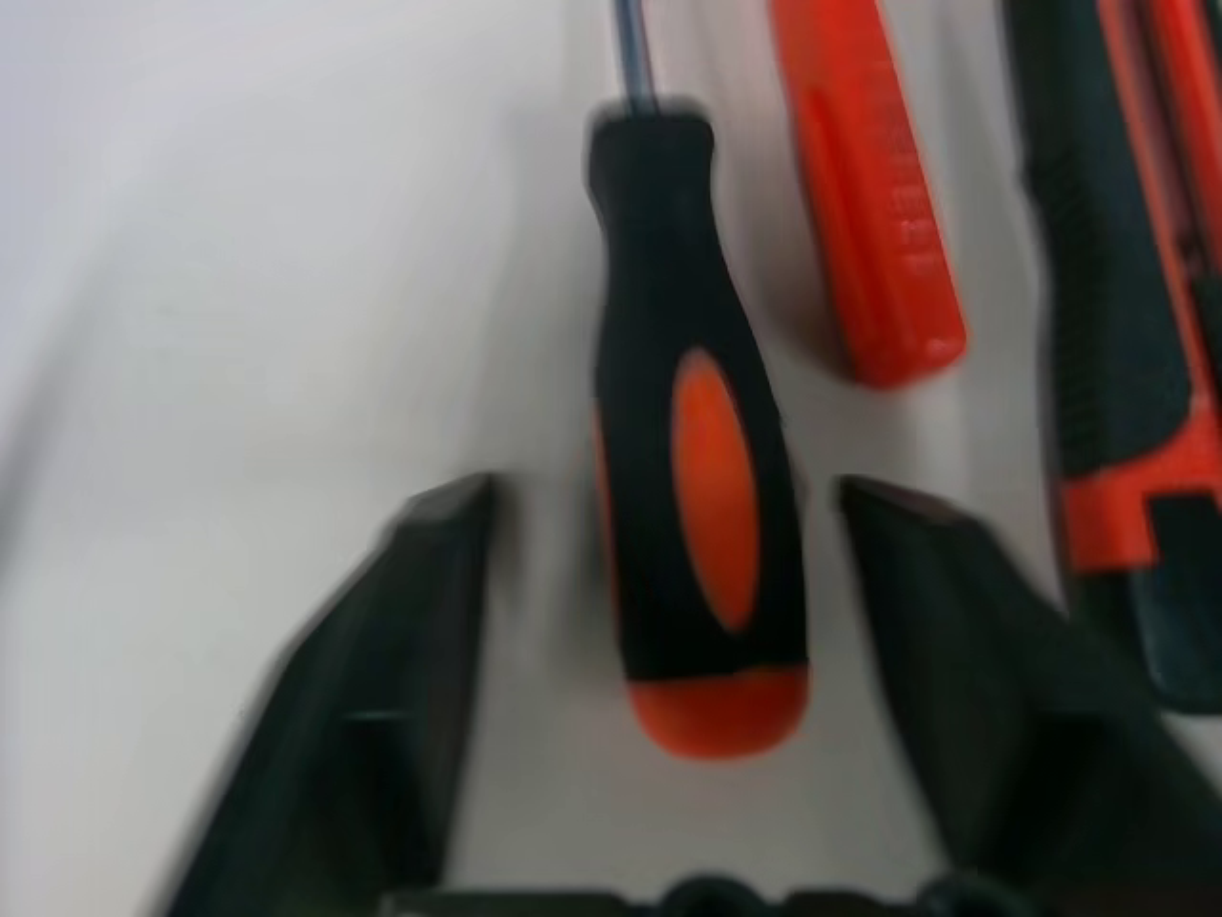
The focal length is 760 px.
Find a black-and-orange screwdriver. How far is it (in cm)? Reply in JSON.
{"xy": [692, 516], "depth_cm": 8.8}
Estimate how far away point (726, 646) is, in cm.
8.6
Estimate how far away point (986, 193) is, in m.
0.122
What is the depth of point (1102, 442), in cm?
9.6
